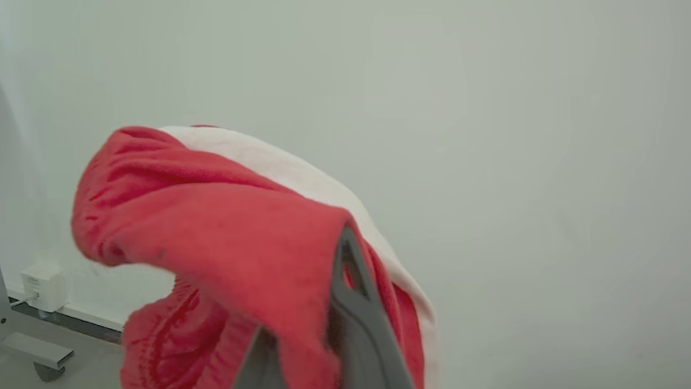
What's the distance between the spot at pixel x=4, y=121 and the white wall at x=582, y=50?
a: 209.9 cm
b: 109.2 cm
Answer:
b
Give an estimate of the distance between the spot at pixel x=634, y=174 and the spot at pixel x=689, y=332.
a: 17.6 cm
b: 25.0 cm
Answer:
b
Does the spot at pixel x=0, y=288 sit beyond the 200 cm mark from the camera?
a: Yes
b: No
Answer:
b
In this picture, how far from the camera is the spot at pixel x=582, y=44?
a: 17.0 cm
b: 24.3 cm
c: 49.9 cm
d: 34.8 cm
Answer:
c
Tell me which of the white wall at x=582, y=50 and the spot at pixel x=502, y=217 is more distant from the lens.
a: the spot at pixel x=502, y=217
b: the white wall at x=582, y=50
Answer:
a
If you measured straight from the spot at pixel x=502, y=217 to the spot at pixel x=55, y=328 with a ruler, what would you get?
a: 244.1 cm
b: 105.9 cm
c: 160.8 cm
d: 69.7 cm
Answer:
b
